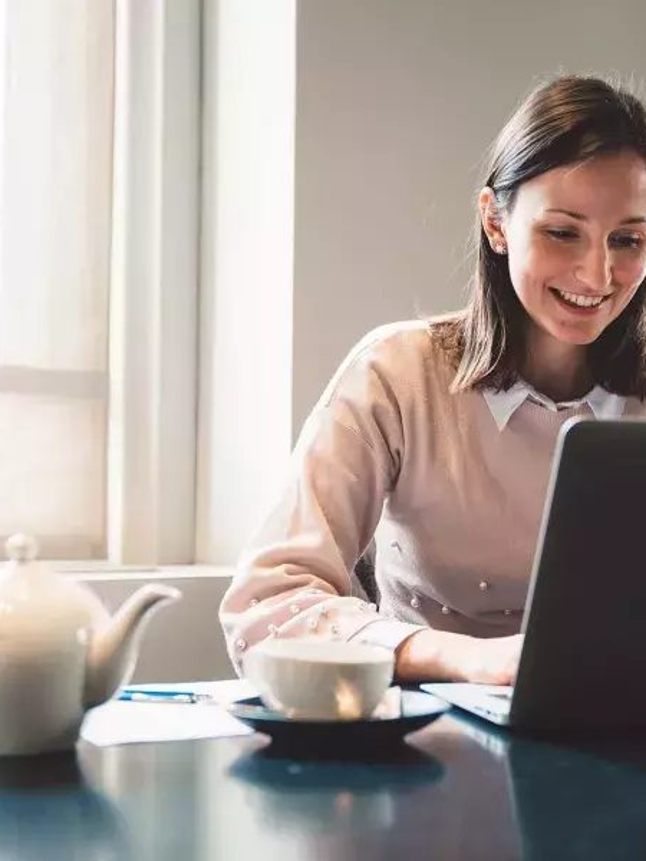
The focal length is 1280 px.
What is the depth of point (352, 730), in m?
0.908
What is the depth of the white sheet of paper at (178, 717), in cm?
101.0
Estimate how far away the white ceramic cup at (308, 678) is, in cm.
92.8
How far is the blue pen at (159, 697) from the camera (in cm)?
112.8
